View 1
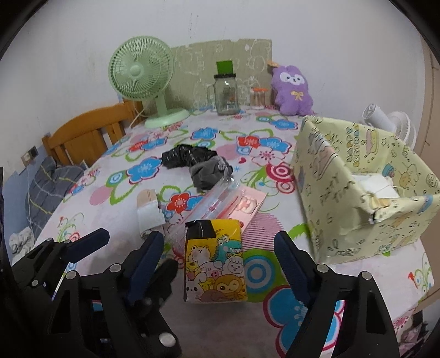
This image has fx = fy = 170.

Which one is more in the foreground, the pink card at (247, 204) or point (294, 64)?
The pink card at (247, 204) is nearer.
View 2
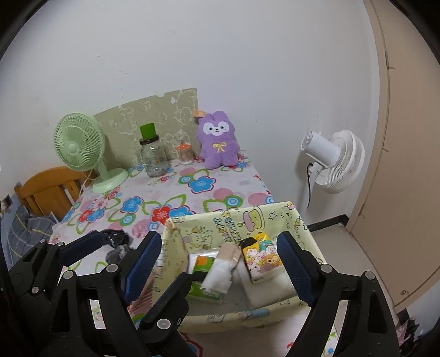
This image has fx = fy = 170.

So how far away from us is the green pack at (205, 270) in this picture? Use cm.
Depth: 23.3 cm.
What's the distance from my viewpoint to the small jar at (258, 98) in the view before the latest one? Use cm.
Its depth is about 52.3 cm.
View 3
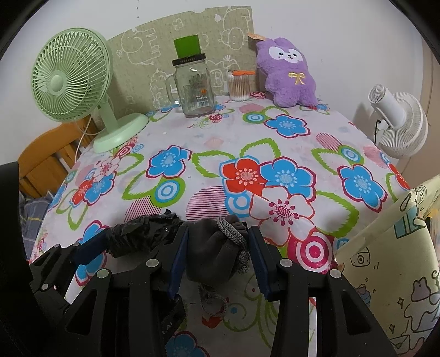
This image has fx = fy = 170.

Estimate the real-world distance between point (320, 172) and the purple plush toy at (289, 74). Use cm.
The distance is about 25.9 cm.
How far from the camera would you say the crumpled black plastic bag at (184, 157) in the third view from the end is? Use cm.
It's roughly 28.1 cm from the lens.
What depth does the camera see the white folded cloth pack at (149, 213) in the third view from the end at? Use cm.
About 20.2 cm from the camera.
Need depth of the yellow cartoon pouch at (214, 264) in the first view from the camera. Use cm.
Somewhere near 12.6 cm.
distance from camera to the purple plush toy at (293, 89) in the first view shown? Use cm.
Somewhere near 44.7 cm.
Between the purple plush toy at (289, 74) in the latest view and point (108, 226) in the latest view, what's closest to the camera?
I'd say point (108, 226) in the latest view.
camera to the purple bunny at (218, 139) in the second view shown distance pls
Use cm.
Roughly 55.5 cm.
